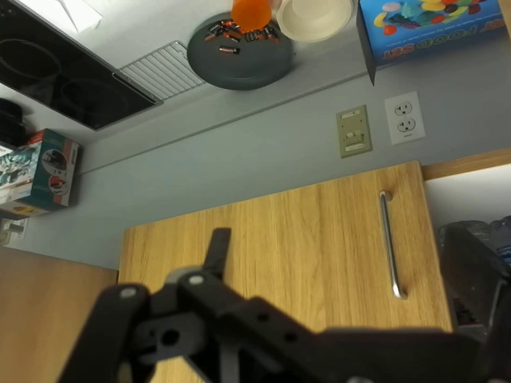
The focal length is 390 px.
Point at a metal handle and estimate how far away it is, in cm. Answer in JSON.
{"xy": [386, 197], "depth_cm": 40.8}
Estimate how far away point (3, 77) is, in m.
1.042
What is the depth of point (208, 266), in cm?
12.6
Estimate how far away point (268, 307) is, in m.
0.096
